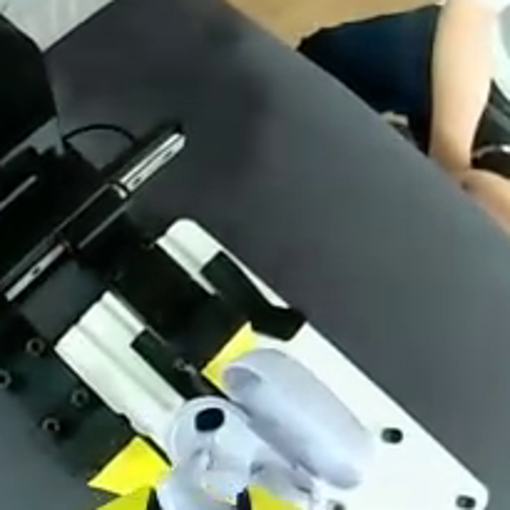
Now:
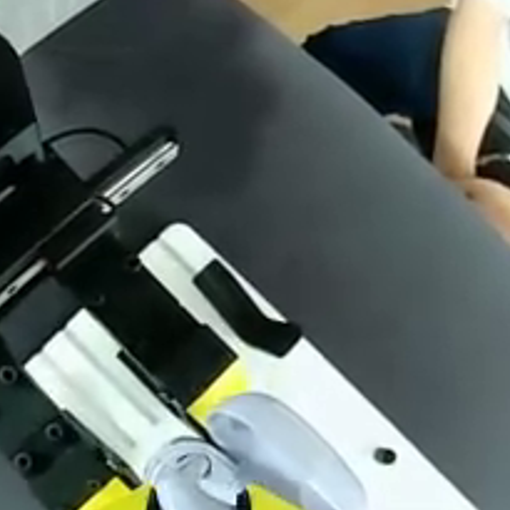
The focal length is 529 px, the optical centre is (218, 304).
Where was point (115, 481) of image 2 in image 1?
[138, 441]
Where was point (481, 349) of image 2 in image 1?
[481, 330]
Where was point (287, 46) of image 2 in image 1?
[282, 49]
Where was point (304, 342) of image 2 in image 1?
[308, 327]
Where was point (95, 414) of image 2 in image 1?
[113, 399]
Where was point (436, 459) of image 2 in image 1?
[443, 438]
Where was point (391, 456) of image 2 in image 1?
[398, 436]
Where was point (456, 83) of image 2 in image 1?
[449, 78]
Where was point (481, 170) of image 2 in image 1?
[476, 162]
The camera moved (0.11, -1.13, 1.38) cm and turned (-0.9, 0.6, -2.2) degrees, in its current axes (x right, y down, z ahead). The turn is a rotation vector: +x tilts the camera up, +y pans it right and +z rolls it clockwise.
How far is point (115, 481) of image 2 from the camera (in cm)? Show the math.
Same point in image 1: (138, 441)
Lens distortion: too large to triangulate
Depth: about 13.0 cm
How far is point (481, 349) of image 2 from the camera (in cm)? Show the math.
Same point in image 1: (481, 330)
Lens distortion: too large to triangulate
Depth: about 35.2 cm
